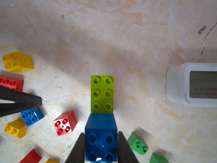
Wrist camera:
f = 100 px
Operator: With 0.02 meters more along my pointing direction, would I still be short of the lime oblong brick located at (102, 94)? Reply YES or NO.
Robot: YES.
